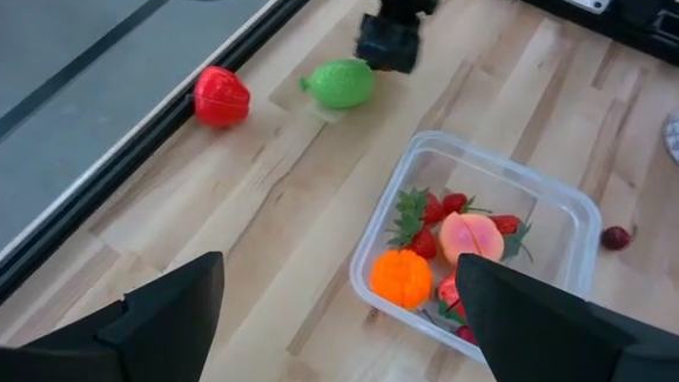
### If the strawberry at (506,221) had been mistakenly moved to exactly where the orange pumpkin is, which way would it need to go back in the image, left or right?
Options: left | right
right

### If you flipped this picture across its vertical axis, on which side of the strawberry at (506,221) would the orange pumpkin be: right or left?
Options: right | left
right

